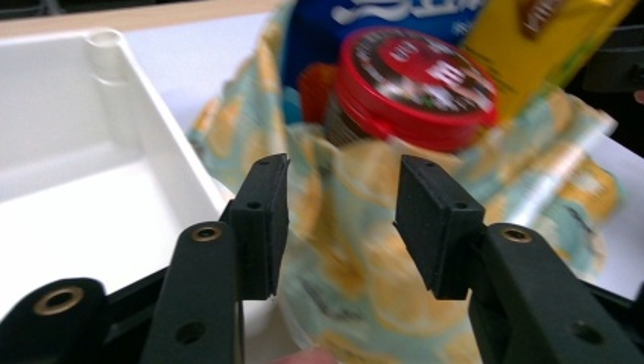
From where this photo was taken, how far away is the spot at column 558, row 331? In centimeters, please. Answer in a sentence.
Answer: The distance from the camera to the spot at column 558, row 331 is 5 cm.
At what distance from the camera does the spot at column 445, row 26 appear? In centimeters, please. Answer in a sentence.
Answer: The spot at column 445, row 26 appears at a camera distance of 18 cm.
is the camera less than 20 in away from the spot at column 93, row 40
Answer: yes
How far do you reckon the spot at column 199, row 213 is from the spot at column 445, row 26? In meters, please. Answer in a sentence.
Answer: In the real scene, the spot at column 199, row 213 and the spot at column 445, row 26 are separated by 0.16 m, point to point.
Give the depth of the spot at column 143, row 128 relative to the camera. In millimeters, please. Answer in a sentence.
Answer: The depth of the spot at column 143, row 128 is 209 mm.
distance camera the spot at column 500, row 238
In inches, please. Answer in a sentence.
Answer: Relative to the camera, the spot at column 500, row 238 sits at a depth of 3 in.
